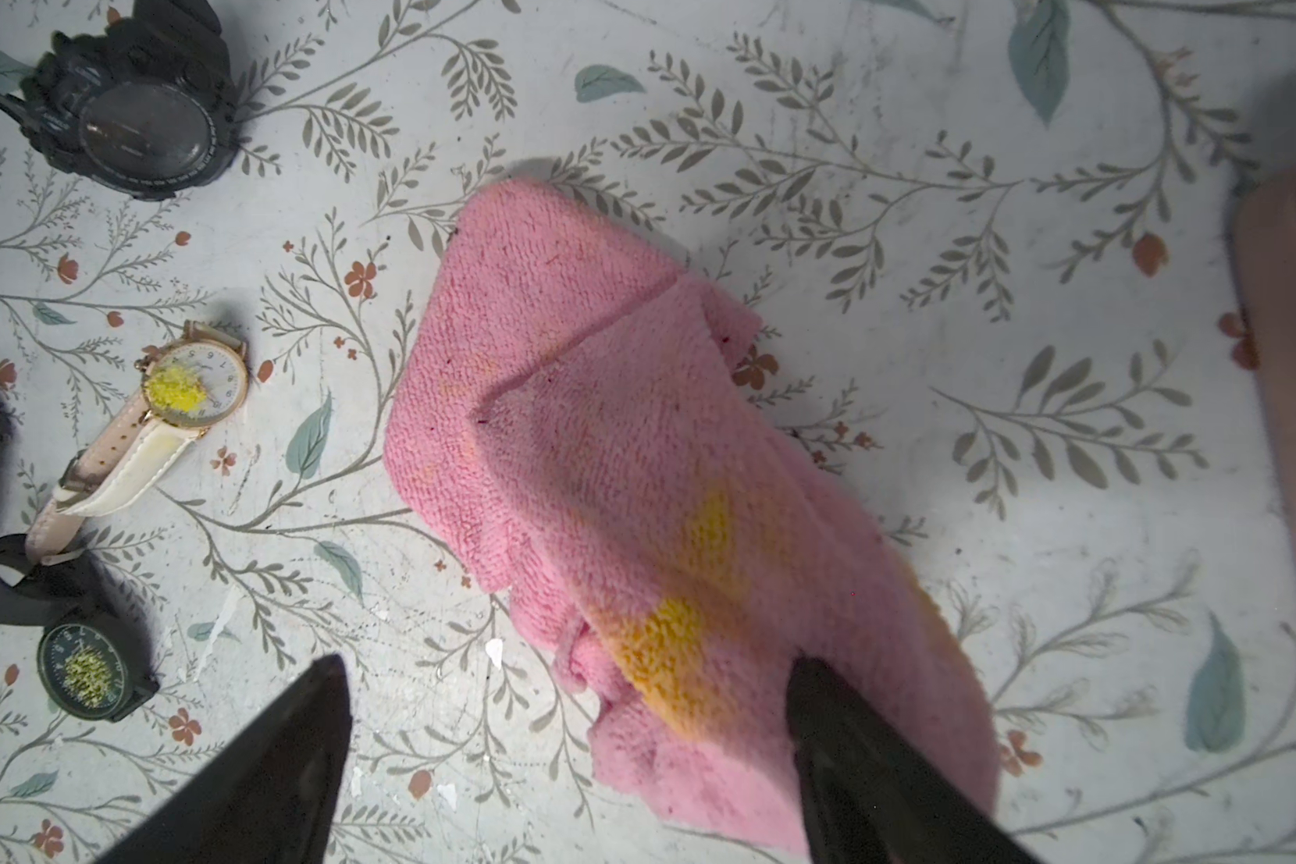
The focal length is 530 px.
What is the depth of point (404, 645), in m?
0.191
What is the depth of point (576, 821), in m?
0.178
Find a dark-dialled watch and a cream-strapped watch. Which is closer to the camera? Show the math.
Dark-dialled watch: pixel (123, 111), depth ≈ 16.9 cm
Cream-strapped watch: pixel (196, 378), depth ≈ 19.0 cm
Comparison: 16.9 < 19.0
Closer: dark-dialled watch
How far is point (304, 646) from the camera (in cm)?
19.9
